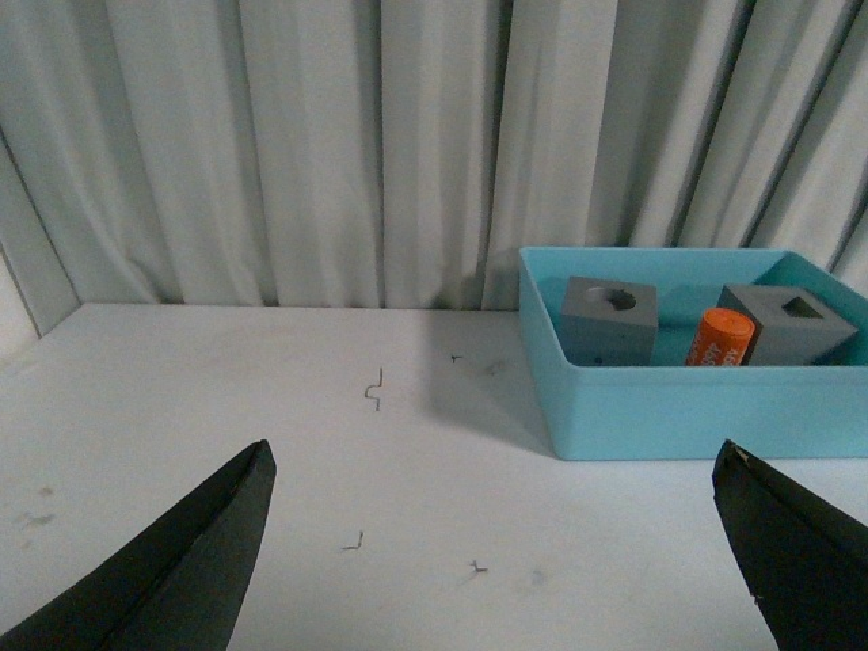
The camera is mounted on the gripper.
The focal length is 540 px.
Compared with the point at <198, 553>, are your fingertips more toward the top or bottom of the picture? top
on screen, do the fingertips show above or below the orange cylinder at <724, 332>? below
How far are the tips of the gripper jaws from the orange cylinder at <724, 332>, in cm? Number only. 42.9
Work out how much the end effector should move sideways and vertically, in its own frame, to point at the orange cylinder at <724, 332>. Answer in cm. 23.9 to the right; 15.9 down
